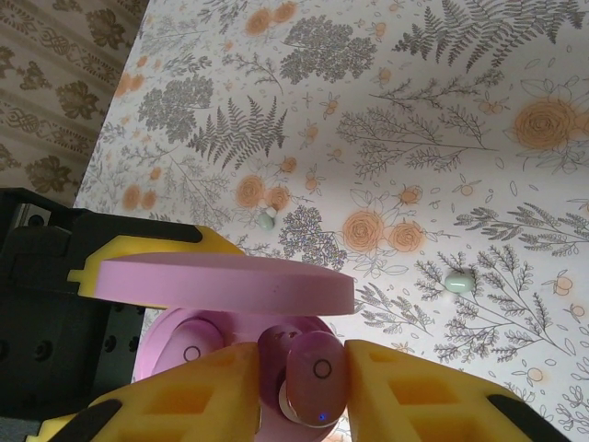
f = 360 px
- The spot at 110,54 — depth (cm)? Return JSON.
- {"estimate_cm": 66.6}
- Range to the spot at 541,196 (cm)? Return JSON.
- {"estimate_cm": 28.0}
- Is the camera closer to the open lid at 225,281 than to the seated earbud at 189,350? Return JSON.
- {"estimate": true}
